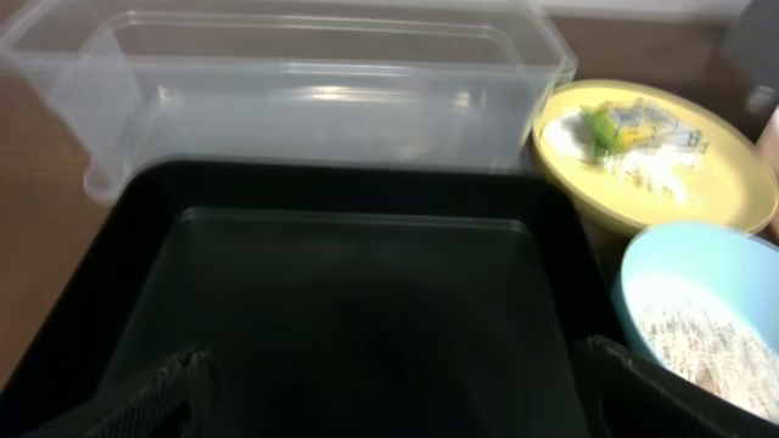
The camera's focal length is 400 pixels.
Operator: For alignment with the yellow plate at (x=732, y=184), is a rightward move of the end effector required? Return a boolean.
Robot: true
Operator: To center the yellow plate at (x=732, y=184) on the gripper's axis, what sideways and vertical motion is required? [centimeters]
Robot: right by 27.1 and down by 4.0
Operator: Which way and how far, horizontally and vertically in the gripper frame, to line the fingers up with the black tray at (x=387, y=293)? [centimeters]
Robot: left by 0.2 and down by 7.2
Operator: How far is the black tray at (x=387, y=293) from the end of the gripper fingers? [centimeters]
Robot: 14.2
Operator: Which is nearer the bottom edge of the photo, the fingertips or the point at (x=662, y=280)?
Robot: the fingertips
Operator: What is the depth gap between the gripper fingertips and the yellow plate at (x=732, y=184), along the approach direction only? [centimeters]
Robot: 22.3
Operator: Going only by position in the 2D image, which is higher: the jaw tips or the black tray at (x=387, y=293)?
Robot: the black tray at (x=387, y=293)
